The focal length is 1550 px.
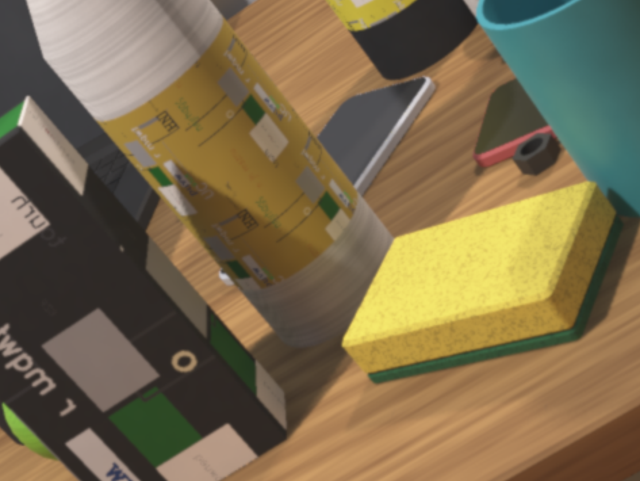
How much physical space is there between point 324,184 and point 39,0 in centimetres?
15.6

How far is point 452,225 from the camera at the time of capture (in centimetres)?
70.1

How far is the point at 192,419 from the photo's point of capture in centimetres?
69.2

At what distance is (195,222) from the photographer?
726 mm

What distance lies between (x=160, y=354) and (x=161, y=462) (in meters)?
0.058

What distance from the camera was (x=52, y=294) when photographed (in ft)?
2.164

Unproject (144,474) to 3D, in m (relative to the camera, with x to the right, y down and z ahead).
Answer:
(-0.081, 0.107, 0.705)

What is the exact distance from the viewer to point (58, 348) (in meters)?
0.672

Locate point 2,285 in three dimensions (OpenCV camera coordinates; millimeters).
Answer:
(-135, 19, 656)

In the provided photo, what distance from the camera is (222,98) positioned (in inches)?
27.36

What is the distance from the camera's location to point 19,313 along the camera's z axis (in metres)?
0.663

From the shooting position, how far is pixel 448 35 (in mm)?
925
